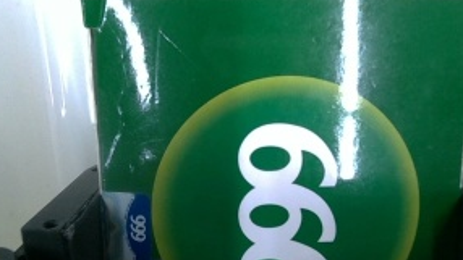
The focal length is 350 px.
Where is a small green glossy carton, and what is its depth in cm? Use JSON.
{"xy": [282, 99], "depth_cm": 7.3}
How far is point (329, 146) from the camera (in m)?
0.074
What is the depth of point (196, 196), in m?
0.075
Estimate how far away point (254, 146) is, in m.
0.074
